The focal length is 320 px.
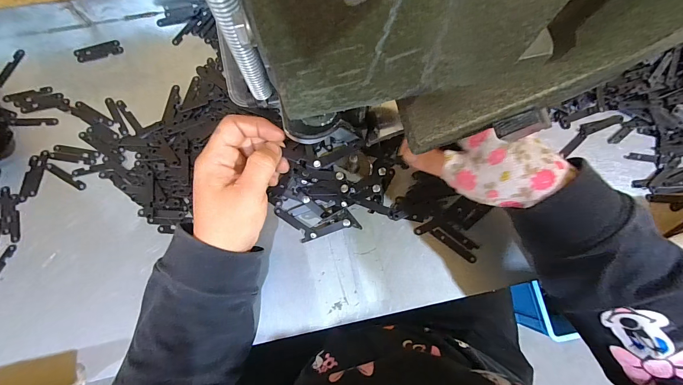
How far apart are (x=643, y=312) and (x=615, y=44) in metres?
0.197

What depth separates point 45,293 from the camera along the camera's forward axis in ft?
1.057

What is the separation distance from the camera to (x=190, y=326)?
0.244m

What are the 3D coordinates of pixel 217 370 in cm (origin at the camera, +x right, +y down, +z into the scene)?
(-10.1, 14.4, 25.7)

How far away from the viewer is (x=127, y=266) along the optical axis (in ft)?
1.071

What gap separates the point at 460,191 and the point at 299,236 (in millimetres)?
167

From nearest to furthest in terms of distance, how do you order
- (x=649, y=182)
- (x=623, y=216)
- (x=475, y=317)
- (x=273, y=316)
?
(x=623, y=216) → (x=273, y=316) → (x=649, y=182) → (x=475, y=317)

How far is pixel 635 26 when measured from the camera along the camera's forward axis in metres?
0.111

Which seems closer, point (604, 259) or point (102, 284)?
point (604, 259)

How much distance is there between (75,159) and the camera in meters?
0.346

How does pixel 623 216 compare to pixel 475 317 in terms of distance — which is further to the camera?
pixel 475 317

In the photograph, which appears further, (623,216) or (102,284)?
(102,284)

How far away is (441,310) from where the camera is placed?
18.41 inches

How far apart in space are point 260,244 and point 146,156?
16.2 centimetres

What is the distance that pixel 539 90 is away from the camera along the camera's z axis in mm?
135

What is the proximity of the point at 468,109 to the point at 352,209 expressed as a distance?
0.192 meters

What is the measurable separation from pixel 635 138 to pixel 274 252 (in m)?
0.422

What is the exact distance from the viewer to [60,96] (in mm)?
364

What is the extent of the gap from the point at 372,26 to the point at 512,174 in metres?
0.184

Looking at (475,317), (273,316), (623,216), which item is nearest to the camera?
(623,216)

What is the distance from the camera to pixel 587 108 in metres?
0.364

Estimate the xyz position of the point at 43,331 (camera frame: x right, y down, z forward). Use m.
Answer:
(-0.296, 0.137, 0.314)

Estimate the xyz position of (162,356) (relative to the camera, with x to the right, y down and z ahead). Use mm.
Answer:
(-136, 124, 240)
